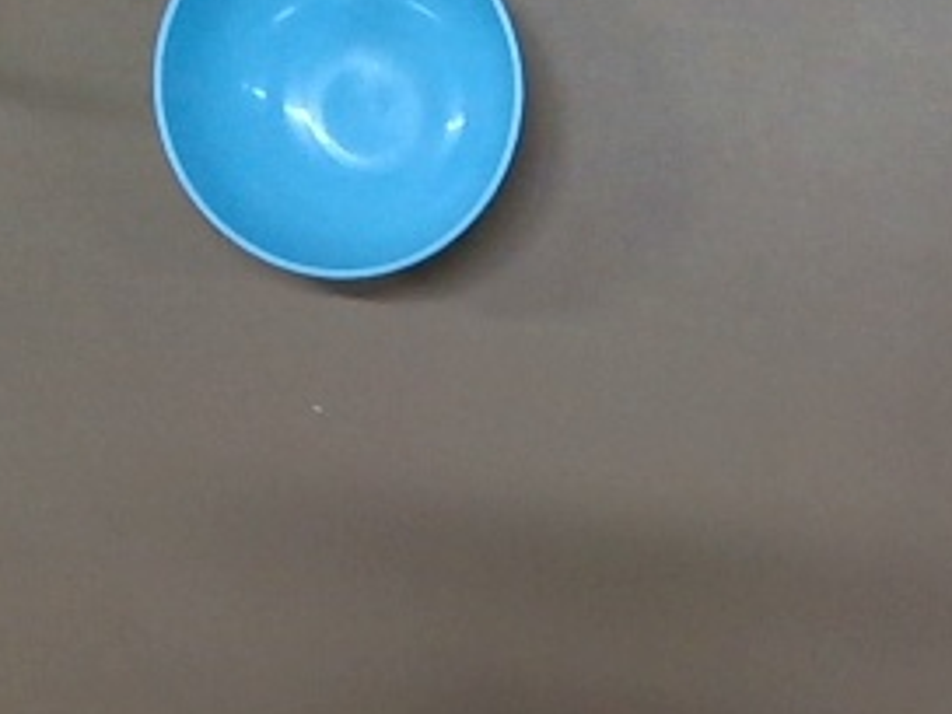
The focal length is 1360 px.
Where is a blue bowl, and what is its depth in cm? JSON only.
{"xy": [337, 54], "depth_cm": 52.2}
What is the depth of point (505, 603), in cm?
57.1
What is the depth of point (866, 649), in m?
0.57
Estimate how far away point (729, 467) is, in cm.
55.7
